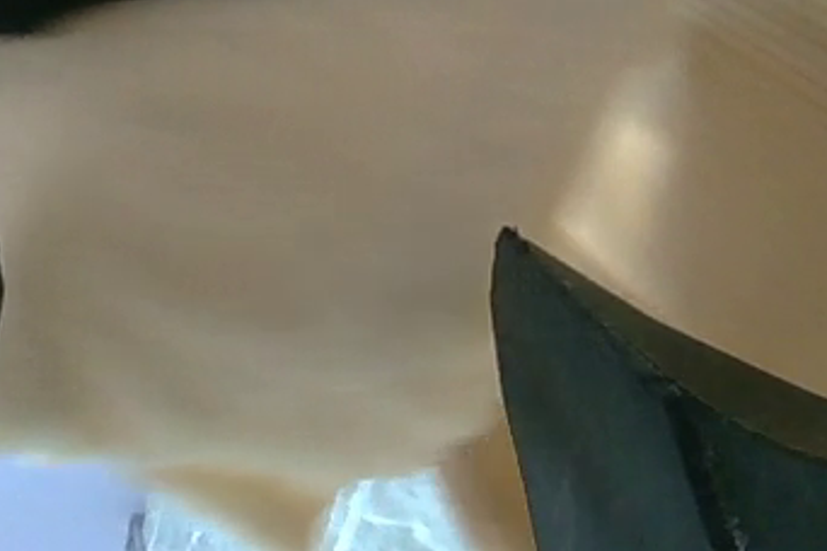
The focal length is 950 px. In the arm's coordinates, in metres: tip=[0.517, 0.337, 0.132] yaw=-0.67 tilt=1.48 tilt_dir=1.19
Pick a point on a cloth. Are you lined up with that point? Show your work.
Cloth: pixel (211, 221)
Where the gripper would land if lowered vertically: (809, 306)
Gap right in the picture ~ -0.024 m
Gap up in the picture ~ 0.014 m
Picture right, in the arm's axes = (cos(yaw), sin(yaw)) = (cos(-0.67), sin(-0.67)) = (0.784, -0.621)
Picture up, in the arm's axes = (-sin(yaw), cos(yaw)) = (0.621, 0.784)
Move = gap right * picture right + gap up * picture up = -0.024 * (0.784, -0.621) + 0.014 * (0.621, 0.784) = (-0.010, 0.026) m
New position = tip + move = (0.517, 0.337) + (-0.010, 0.026) = (0.507, 0.363) m
Distance to move = sqrt((-0.010)**2 + 0.026**2) = 0.028 m
Lined up (within 0.02 m)? 0.028 >= 0.02, so no
